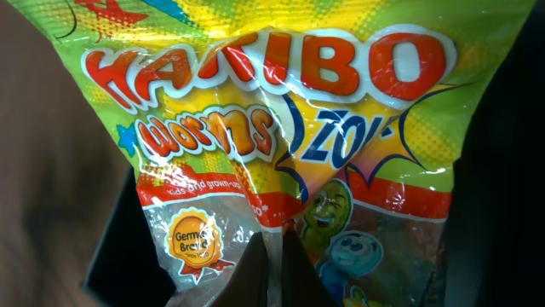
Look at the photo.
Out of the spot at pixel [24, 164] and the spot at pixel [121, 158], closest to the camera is the spot at pixel [121, 158].
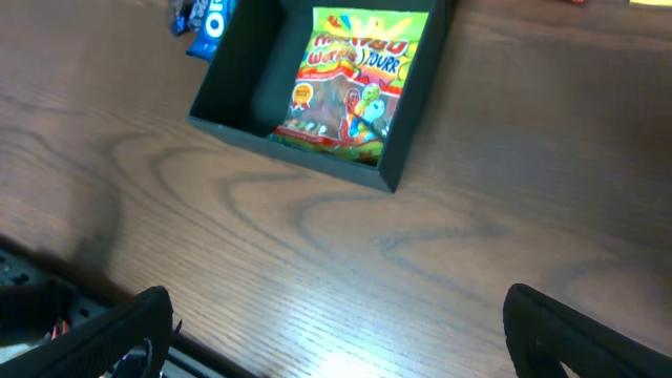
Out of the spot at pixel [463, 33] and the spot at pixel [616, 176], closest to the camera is the spot at pixel [616, 176].
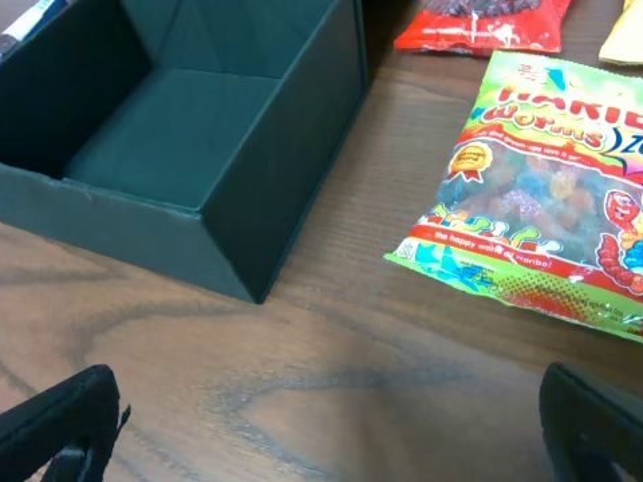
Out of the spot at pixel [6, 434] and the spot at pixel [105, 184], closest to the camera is the spot at pixel [6, 434].
